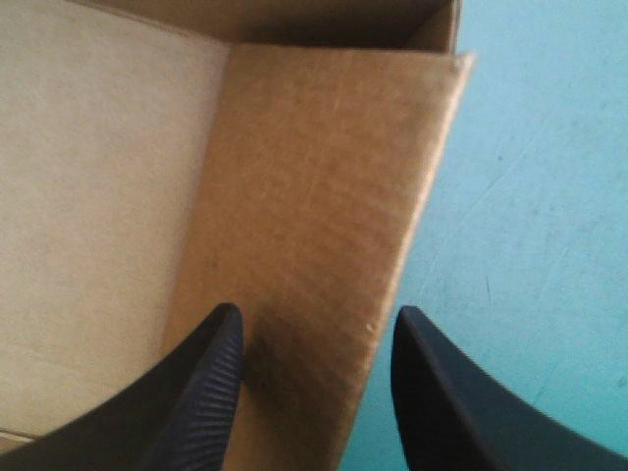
Q: How far across, left or right, is the flat-cut brown cardboard box at [133, 228] from the jaws?
A: Left 7.2 centimetres.
Q: Would the flat-cut brown cardboard box at [133, 228] remain out ahead of the end effector after it moves 13 centimetres forward? Answer yes or no.
A: No.
